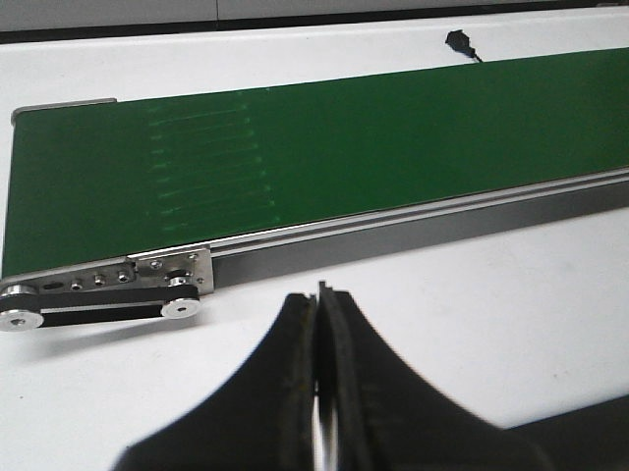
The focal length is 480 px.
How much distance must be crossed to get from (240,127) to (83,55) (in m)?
0.255

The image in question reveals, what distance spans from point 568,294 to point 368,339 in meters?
0.384

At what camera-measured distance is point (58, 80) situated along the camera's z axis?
0.508m

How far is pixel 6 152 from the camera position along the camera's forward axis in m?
0.449

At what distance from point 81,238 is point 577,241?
1.374ft

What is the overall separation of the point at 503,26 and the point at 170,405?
23.71 inches

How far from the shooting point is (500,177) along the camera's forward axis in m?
0.395

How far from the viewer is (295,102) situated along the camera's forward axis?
1.394 ft

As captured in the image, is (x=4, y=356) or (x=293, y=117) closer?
(x=4, y=356)

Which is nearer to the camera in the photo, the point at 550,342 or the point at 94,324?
the point at 94,324

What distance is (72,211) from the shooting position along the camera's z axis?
1.108 feet

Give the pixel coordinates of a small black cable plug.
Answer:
[461, 41]

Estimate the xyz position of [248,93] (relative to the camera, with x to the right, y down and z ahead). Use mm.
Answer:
(-59, -106, 425)

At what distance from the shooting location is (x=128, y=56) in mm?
541

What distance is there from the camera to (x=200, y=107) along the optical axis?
0.410m

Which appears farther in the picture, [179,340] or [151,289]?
[179,340]

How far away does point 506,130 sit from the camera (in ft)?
1.399

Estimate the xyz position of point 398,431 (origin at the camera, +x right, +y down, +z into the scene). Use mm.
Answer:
(11, 29, 63)
